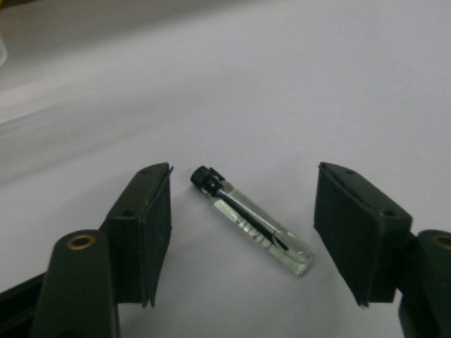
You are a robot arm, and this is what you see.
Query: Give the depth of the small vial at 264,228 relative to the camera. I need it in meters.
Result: 0.110 meters
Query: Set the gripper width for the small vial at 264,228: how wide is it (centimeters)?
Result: 1.0 centimeters
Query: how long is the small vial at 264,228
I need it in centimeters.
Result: 5.3 centimeters
